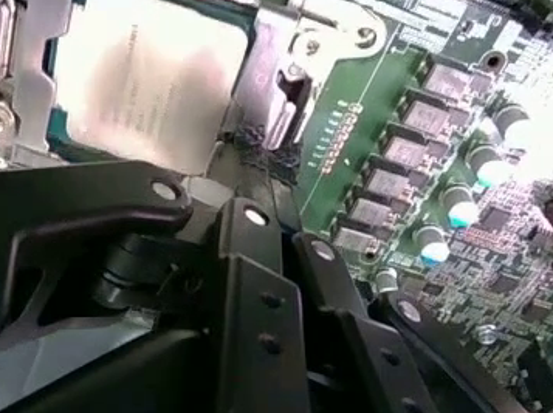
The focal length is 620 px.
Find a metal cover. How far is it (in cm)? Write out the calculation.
Location: (146, 67)
Edge pixels: (57, 50), (226, 106)
Span in the image = sqrt((226 - 57)**2 + (106 - 50)**2) = 178 px
True span ~ 4.3 cm
Distance from the camera = focal length * true span / span in the image = 620 * 4.3 / 178 = 15.0 cm
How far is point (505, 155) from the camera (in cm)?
16.2
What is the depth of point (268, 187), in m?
0.14
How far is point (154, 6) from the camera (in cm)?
13.9
